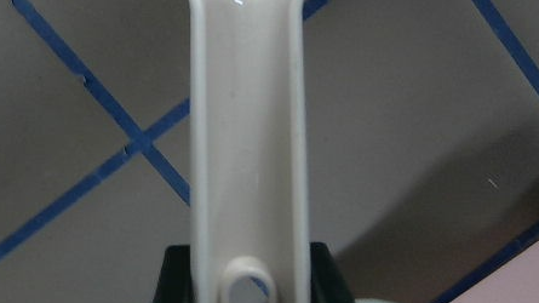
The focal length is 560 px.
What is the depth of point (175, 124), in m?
0.380
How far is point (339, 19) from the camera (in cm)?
37.0
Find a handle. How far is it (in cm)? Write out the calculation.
Pixel: (250, 178)
Opposite edges: (193, 165), (305, 165)
Span in pixels = 305 - 193 = 112 px
Physical span ≈ 2.9 cm
Depth = focal length · physical span / span in pixels = 560 · 2.9 / 112 = 14.5 cm
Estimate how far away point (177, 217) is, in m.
0.392
